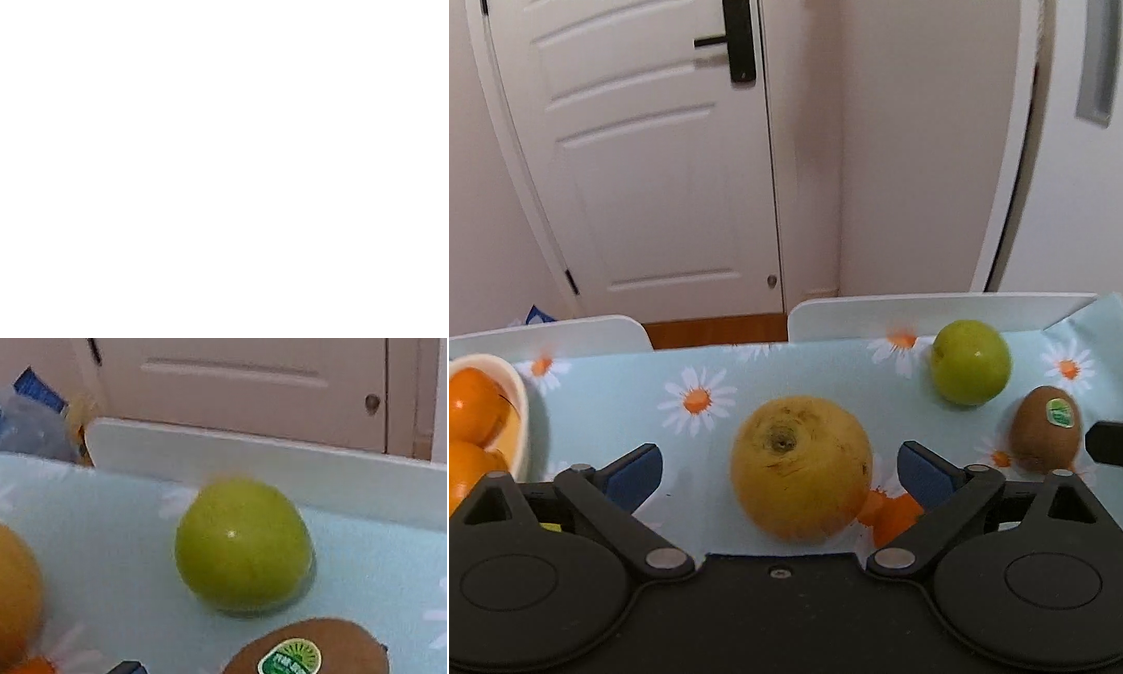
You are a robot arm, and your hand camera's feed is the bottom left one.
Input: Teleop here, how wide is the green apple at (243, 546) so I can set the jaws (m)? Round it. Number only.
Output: 0.06
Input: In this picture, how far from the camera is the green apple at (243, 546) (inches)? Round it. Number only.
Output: 9
